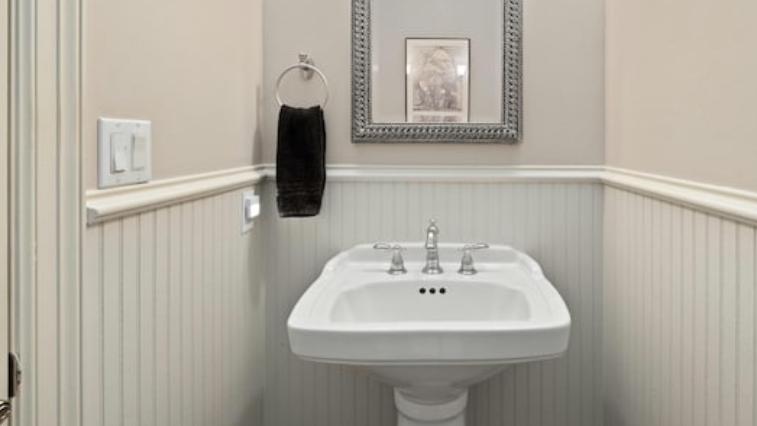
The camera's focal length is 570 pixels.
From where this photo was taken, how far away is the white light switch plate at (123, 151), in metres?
1.04 m
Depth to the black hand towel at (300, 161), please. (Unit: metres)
1.61 m
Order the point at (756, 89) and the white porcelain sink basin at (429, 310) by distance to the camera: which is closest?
The point at (756, 89)
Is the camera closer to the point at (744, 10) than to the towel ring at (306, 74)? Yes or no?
Yes
